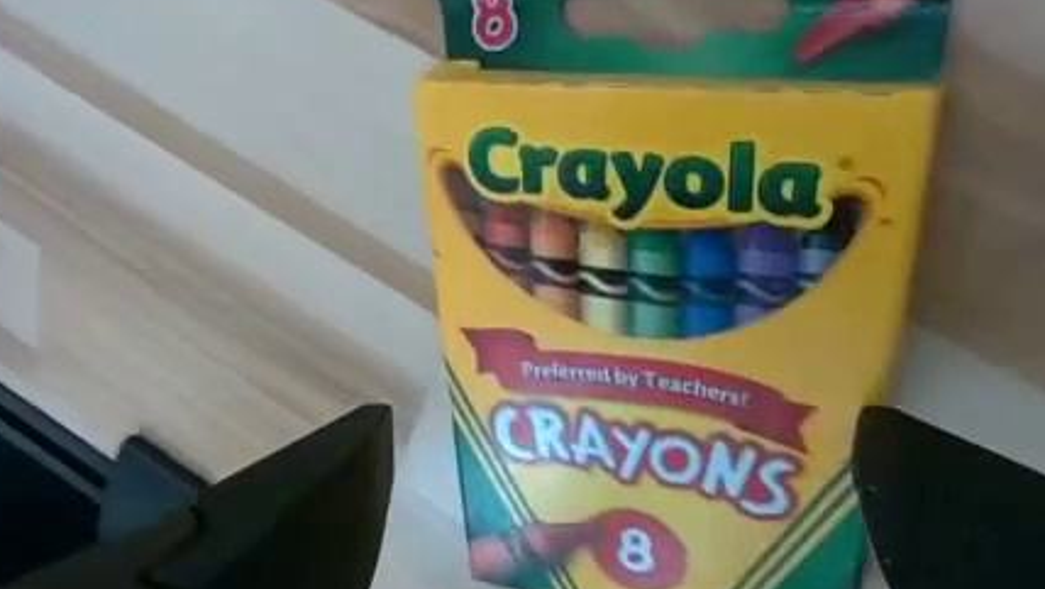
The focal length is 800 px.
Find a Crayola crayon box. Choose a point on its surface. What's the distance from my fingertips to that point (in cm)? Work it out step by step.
Where the fingertips would meet: pixel (628, 438), depth ≈ 10.9 cm
Crayola crayon box: pixel (677, 184), depth ≈ 10.7 cm
Ahead = object depth - fingertip depth = 10.7 - 10.9 = -0.2 cm
Right of the fingertips ≈ 0.6 cm
Down from the fingertips ≈ -3.4 cm
Total distance = sqrt(ahead^2 + right^2 + down^2) = sqrt((-0.2)^2 + 0.6^2 + (-3.4)^2) = 3.5 cm
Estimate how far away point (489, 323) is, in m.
0.129
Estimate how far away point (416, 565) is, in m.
0.179
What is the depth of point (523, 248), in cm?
12.0
